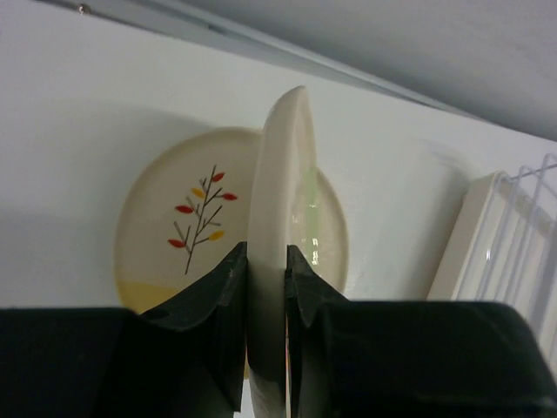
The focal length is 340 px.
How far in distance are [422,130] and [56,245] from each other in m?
0.408

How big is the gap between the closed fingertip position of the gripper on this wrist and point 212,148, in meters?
0.175

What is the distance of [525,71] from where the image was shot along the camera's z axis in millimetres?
424

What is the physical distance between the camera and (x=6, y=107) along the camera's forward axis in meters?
0.251

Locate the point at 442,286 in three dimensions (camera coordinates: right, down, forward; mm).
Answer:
(183, 83, 383)

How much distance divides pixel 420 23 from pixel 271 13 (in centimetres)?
16.0

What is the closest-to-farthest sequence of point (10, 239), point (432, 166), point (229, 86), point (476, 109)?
point (10, 239) < point (229, 86) < point (432, 166) < point (476, 109)

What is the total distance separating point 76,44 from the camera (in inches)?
10.80

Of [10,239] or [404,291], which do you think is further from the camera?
[404,291]

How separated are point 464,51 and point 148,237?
0.404 meters

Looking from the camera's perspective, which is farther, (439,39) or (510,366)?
(439,39)

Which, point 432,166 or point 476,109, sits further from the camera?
point 476,109

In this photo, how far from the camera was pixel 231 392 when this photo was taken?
86 mm

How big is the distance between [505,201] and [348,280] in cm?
25.6

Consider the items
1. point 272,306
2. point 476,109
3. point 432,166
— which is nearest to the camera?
point 272,306

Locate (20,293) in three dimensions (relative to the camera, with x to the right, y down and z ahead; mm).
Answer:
(-190, 59, 245)

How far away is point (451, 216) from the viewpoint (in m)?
0.430

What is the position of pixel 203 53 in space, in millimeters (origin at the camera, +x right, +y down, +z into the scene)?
(-73, -151, 318)

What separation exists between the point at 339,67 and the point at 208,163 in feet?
0.715

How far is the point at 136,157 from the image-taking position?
283 mm

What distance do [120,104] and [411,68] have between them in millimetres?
351

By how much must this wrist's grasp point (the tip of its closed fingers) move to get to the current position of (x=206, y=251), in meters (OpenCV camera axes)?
(-0.057, 0.016, 0.140)

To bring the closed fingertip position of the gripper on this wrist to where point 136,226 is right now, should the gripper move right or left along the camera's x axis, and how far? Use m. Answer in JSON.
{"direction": "left", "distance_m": 0.109}

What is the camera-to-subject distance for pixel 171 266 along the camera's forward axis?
277mm

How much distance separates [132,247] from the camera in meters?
0.266

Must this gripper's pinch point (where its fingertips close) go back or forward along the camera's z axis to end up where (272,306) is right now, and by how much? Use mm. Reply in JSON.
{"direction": "back", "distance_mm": 39}

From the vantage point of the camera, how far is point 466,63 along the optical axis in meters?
0.415
